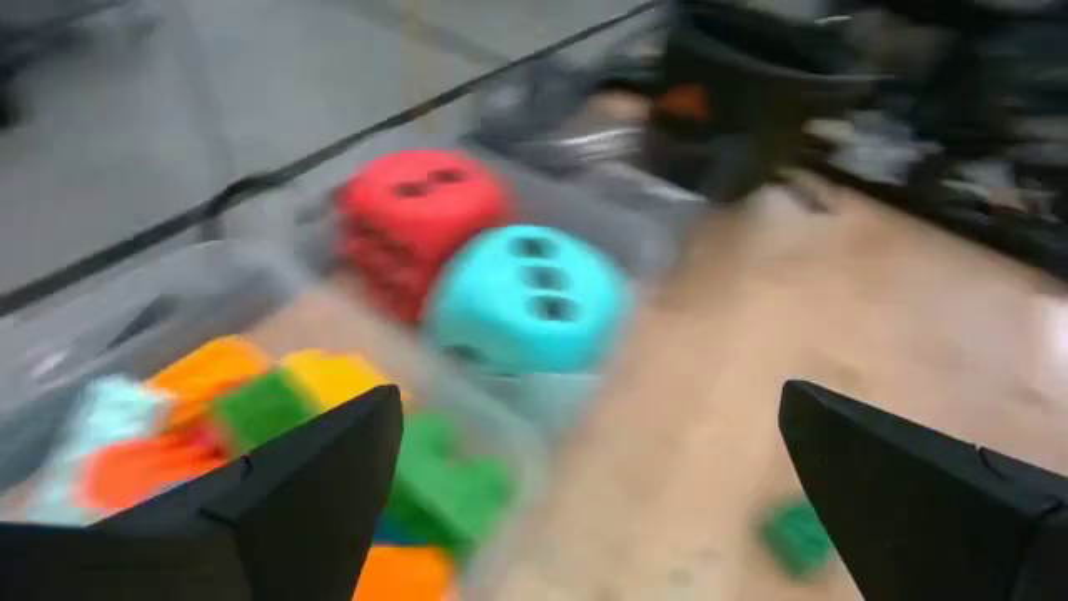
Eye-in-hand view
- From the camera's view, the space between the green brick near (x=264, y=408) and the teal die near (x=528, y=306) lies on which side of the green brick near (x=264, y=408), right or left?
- right
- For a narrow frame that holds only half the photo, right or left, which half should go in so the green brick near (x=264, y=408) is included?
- left
